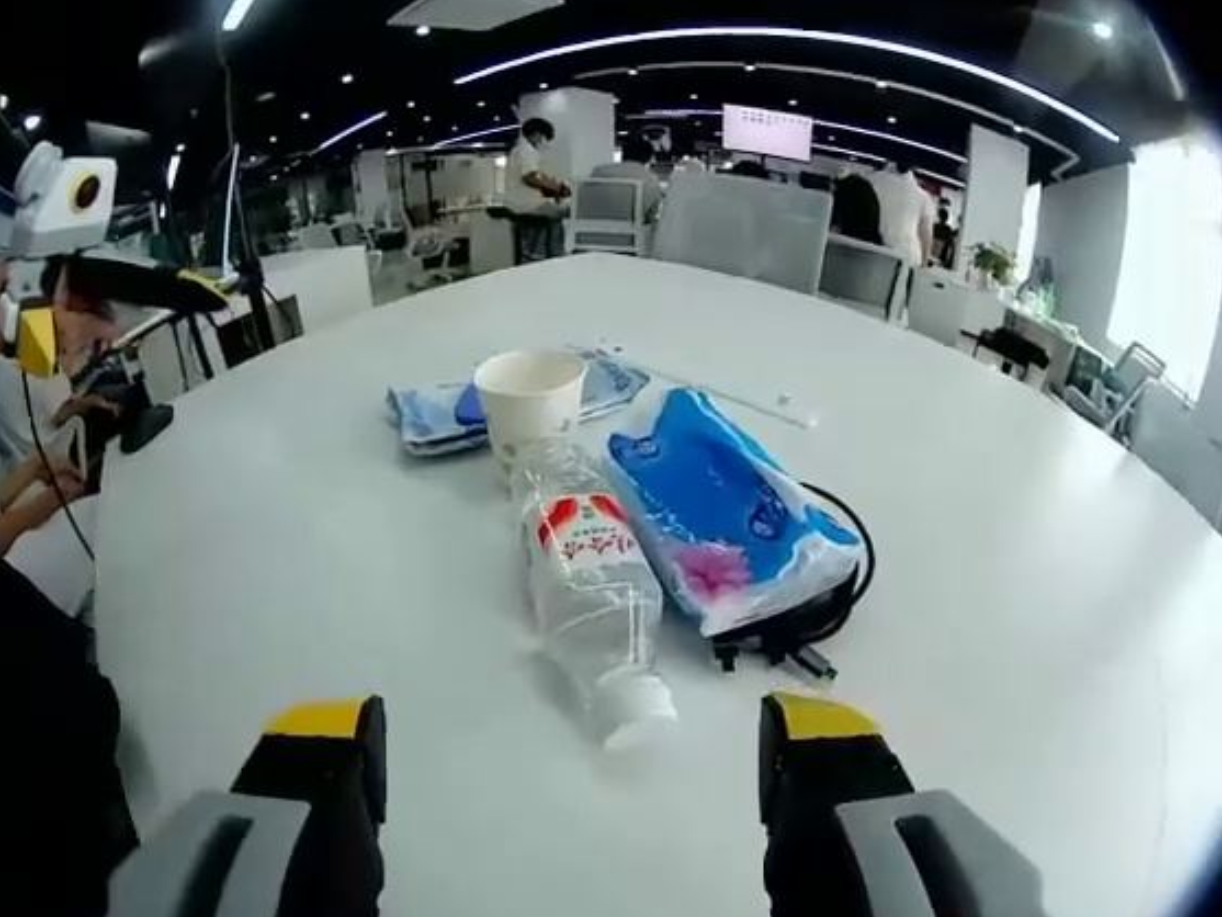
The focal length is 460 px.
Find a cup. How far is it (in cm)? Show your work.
Position in the image: (534, 400)
Edge pixels: (485, 420), (582, 393)
Apparent size = √((582 − 485)² + (420 − 393)²) = 101 px
Real size ≈ 6.4 cm
Depth = focal length × real size ÷ apparent size = 460 × 6.4 ÷ 101 = 29.1 cm
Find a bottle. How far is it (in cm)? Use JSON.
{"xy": [584, 562], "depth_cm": 20.5}
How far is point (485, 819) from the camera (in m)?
0.16
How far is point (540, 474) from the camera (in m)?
0.26
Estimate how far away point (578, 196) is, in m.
2.51
